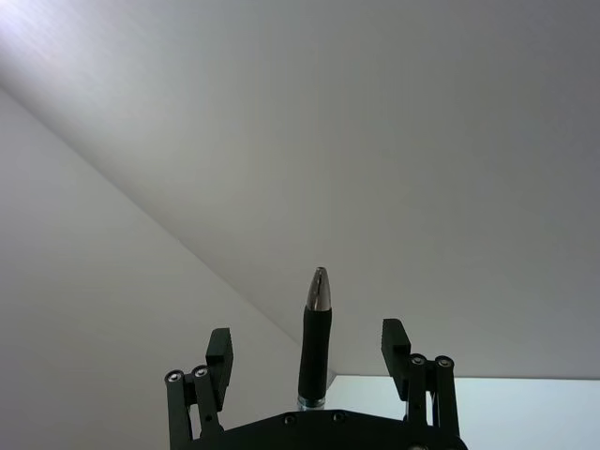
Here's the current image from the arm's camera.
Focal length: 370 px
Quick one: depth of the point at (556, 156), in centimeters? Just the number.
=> 24.0
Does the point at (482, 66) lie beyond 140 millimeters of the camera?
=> yep
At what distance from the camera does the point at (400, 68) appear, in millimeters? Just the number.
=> 258
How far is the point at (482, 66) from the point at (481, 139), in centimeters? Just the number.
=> 5.4
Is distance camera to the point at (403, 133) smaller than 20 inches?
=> yep
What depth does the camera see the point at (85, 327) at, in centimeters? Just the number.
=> 74.9
